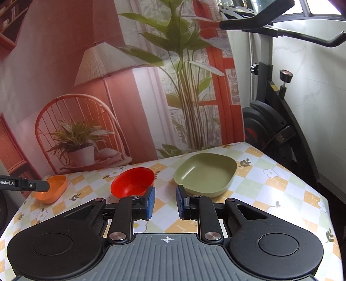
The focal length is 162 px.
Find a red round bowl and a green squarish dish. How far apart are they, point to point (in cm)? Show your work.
Red round bowl: at (133, 181), depth ≈ 43.7 cm
Green squarish dish: at (205, 174), depth ≈ 41.9 cm
Difference in the image plane ≈ 19.8 cm
Depth difference = 43.7 - 41.9 = 1.8 cm
Total distance = √(difference in the image plane² + depth difference²) = √(19.8² + 1.8²) = 19.9 cm
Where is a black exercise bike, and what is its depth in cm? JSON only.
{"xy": [270, 121], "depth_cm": 55.7}
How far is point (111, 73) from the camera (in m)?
0.51
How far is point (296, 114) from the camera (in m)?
0.65
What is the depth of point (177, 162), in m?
0.51
